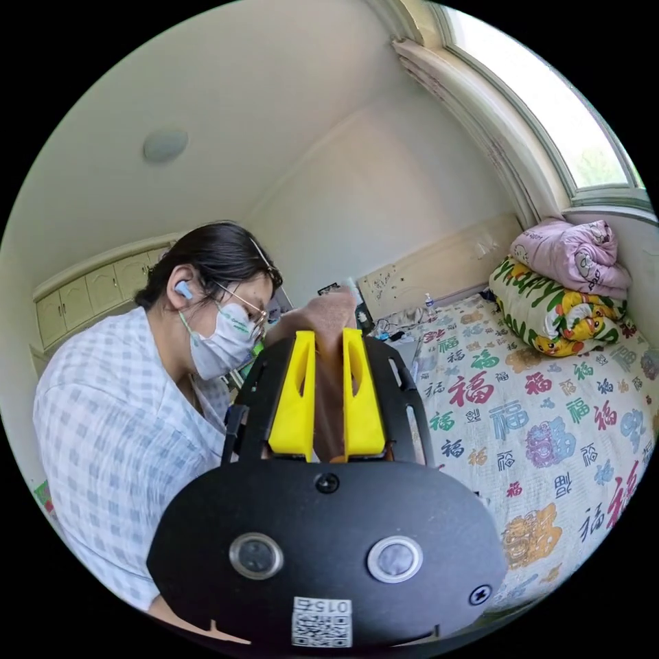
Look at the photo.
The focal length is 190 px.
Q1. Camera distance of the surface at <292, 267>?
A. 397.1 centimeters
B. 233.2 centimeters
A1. B. 233.2 centimeters

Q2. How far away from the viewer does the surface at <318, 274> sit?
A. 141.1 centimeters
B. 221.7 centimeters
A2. B. 221.7 centimeters

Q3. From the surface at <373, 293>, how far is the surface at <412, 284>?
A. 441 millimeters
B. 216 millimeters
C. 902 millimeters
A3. A. 441 millimeters

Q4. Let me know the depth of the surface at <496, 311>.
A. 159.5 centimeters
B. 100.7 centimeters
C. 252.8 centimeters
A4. B. 100.7 centimeters

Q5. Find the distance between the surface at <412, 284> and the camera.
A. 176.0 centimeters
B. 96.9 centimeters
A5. A. 176.0 centimeters

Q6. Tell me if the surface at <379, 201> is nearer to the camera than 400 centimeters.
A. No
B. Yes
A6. B. Yes

